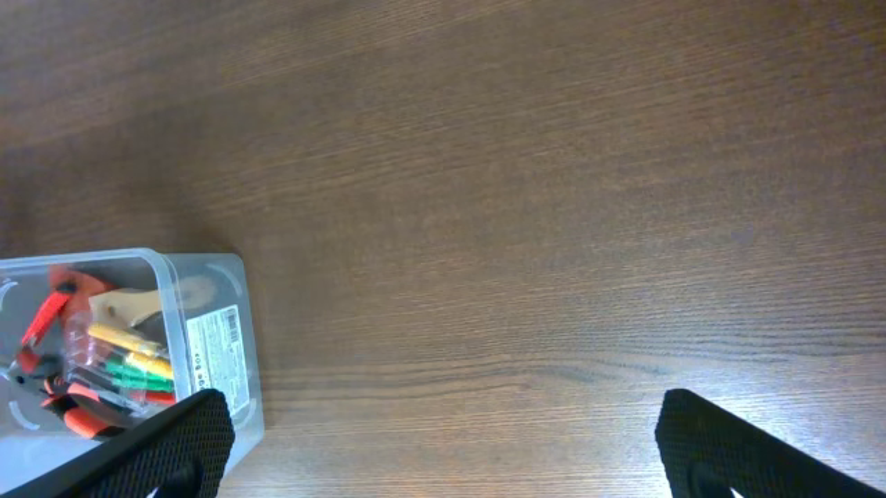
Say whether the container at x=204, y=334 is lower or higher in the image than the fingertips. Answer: Higher
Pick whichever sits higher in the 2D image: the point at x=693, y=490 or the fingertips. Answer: The fingertips
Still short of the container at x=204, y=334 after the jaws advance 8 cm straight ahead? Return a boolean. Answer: True
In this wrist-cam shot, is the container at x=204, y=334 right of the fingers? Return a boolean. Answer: False
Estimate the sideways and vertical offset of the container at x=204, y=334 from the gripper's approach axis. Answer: Left 16.5 cm; down 11.3 cm
